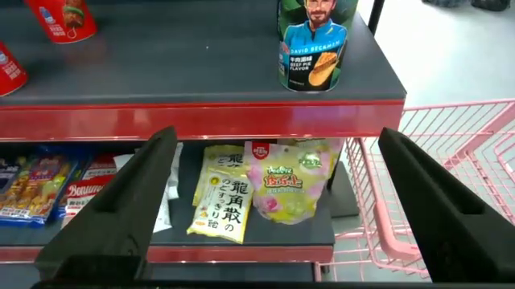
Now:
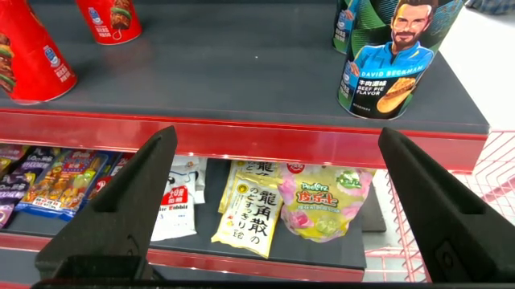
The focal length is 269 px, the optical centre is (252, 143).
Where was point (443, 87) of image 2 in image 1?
[370, 62]
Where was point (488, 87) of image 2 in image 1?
[445, 74]
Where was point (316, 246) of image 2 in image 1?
[288, 228]
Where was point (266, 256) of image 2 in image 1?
[241, 242]
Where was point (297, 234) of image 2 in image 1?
[269, 218]
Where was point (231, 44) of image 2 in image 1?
[184, 37]
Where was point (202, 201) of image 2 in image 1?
[176, 195]
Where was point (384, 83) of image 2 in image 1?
[310, 58]
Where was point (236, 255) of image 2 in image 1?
[212, 244]
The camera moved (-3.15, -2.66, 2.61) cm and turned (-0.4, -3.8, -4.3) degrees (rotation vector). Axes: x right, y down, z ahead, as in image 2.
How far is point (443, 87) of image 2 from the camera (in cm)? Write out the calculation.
In image 1: (370, 62)
Lens distortion: small
Without the rotation = (370, 62) rotated by (0.4, 3.8, 4.3) degrees = (398, 67)
Shift in x = 398 - 443 = -45 px
Pixels from centre = 398 - 252 = 146 px
Depth = (focal length * move right - pixels from centre * move ahead) / shift = (269 * (-3.15) - 146 * 2.61) / (-45) = (-847.35 - 381.06) / (-45) = -1228.41 / (-45) = 27.3 cm
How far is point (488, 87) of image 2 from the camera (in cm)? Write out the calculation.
In image 1: (445, 74)
Lens distortion: small
Without the rotation = (445, 74) rotated by (0.4, 3.8, 4.3) degrees = (479, 84)
Shift in x = 479 - 488 = -9 px, too small to triangulate
Depth by eye ≈ 165.8 cm
